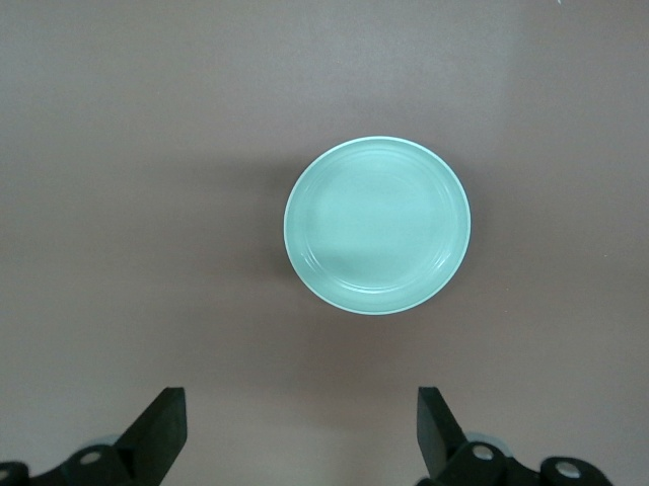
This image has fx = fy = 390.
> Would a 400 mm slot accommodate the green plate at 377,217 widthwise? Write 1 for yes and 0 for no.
1
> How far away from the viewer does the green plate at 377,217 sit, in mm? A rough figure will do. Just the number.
434
